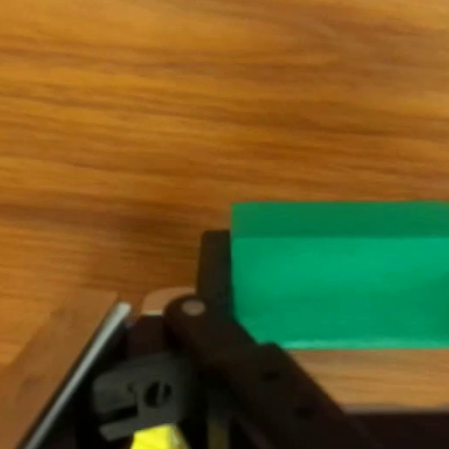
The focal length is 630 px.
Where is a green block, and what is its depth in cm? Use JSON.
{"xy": [358, 286], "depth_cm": 14.6}
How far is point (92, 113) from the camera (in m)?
0.194
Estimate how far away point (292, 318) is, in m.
0.147
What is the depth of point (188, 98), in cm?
19.3
